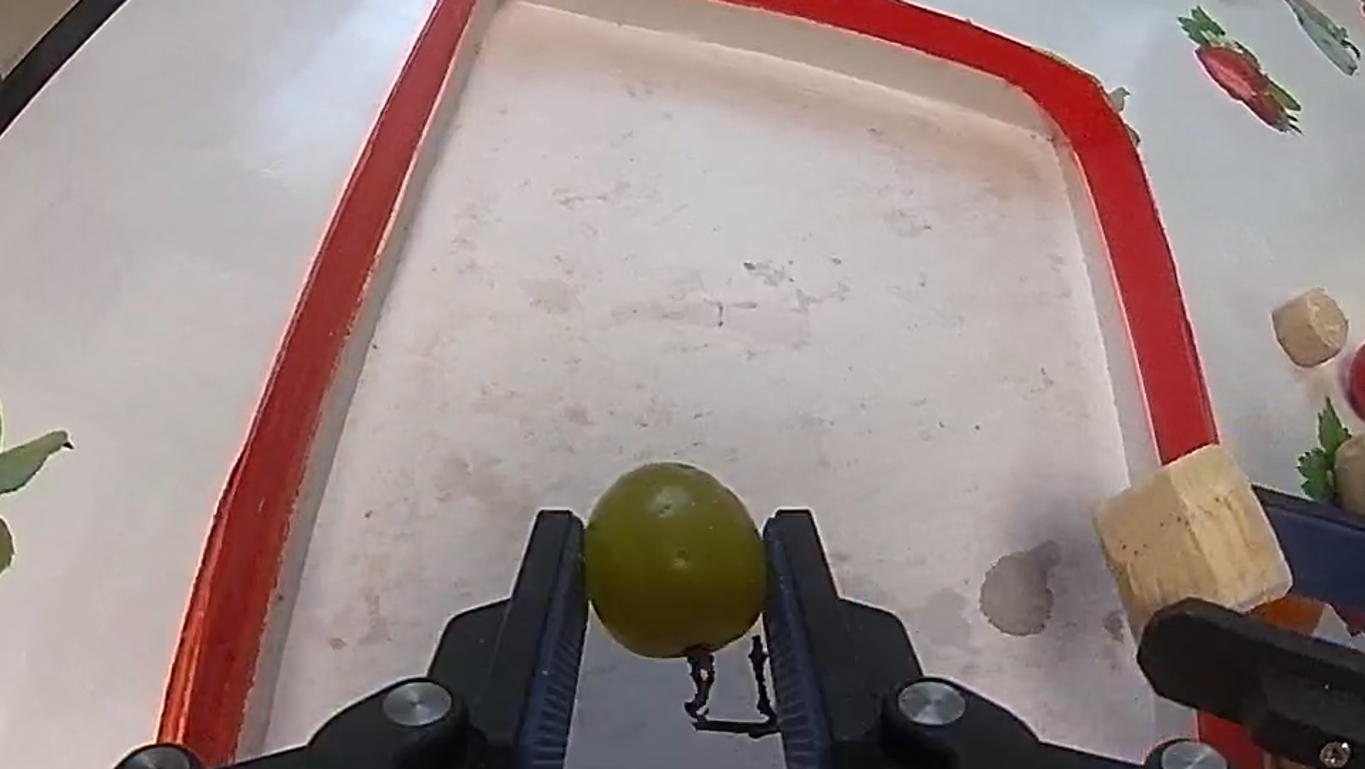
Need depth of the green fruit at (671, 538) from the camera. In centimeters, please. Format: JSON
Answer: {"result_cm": 11.3}
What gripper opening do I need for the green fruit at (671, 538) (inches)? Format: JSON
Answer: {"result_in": 1.0}
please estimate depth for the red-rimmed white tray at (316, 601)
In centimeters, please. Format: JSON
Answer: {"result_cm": 15.0}
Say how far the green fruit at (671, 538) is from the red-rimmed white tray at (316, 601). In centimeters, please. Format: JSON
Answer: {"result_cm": 8.1}
